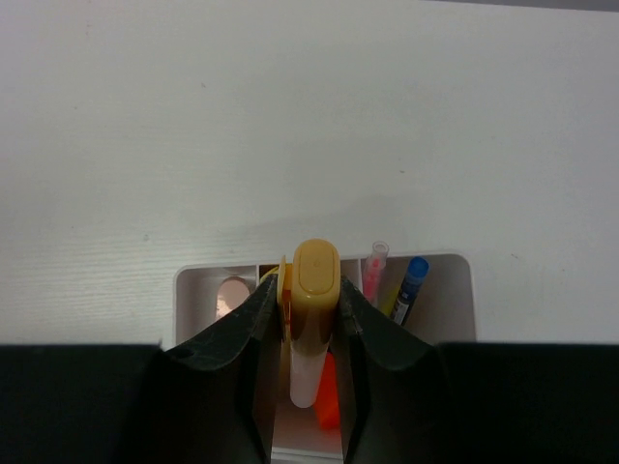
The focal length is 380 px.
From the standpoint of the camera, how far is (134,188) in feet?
0.950

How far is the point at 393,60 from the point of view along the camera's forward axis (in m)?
0.337

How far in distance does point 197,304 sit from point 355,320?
184mm

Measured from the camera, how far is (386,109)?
0.329 meters

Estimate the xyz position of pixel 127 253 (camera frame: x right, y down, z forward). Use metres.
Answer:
(-0.133, 0.017, 0.282)

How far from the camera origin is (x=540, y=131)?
1.137ft

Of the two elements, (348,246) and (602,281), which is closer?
(348,246)

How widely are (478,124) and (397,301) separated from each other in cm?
21.5

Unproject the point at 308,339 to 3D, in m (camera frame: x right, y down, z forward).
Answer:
(0.001, 0.035, 0.123)

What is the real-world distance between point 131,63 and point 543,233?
14.79 inches

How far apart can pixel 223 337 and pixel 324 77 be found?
0.947 feet

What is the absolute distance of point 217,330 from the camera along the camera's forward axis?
9.0cm

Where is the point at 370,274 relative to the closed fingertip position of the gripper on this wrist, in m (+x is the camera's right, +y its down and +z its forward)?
(0.031, 0.000, 0.037)

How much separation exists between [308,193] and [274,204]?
29 mm

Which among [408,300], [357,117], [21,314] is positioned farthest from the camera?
[357,117]

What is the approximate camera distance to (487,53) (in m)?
0.352

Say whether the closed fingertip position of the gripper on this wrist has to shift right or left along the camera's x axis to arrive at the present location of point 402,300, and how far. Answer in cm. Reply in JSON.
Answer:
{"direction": "right", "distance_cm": 5.1}

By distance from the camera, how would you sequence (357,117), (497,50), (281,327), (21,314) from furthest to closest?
(497,50)
(357,117)
(21,314)
(281,327)

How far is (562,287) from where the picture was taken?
325mm

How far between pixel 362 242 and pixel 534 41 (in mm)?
264

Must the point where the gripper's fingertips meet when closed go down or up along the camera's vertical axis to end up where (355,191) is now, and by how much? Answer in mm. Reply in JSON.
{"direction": "up", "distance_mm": 52}

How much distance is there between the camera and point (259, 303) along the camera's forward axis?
0.109 m

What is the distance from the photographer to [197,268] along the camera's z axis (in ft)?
0.707

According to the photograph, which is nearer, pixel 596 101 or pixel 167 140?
pixel 167 140

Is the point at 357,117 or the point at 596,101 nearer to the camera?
the point at 357,117

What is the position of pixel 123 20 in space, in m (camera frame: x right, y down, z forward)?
(-0.150, -0.172, 0.309)

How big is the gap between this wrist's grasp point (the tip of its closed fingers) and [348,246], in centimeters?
16.0
